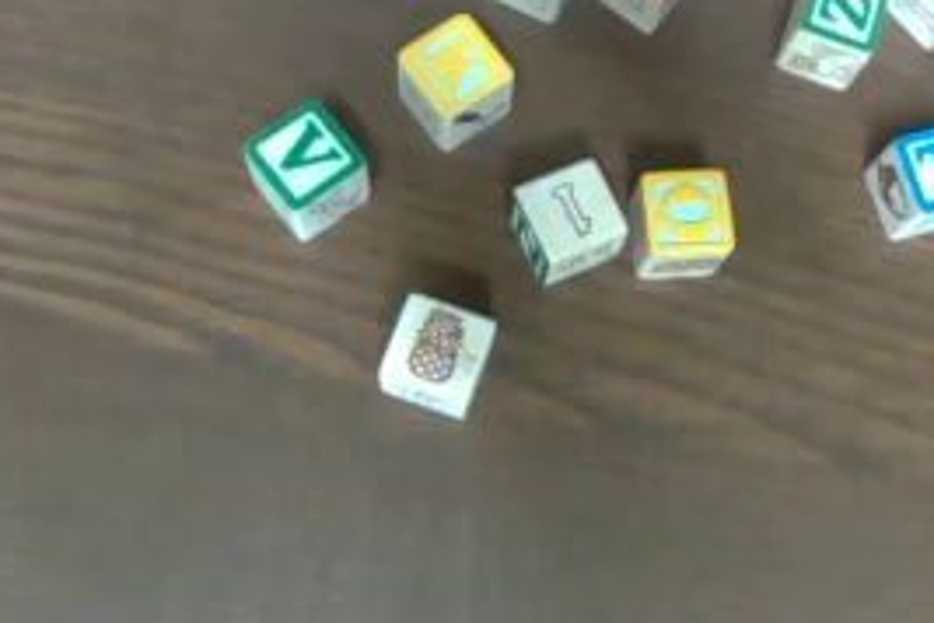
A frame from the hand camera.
The estimated width of the wooden block near x=306, y=166 is 3.3 centimetres.
